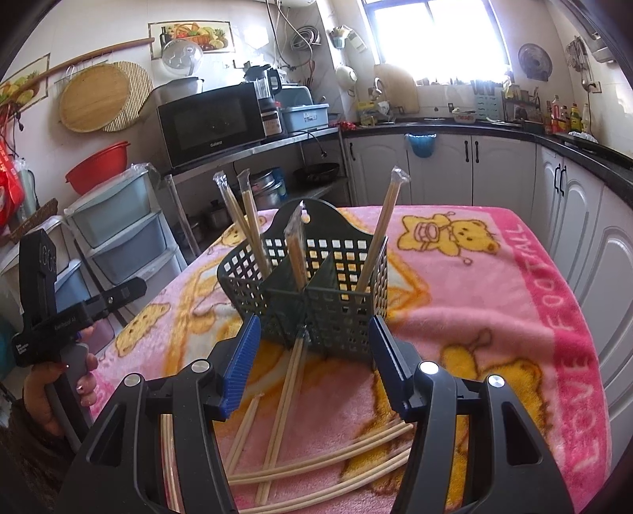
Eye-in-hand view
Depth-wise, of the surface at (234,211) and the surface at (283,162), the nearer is the surface at (234,211).
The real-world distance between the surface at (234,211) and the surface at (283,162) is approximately 1.481 m.
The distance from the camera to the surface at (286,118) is 1.159 m.
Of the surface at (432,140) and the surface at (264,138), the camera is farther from the surface at (432,140).
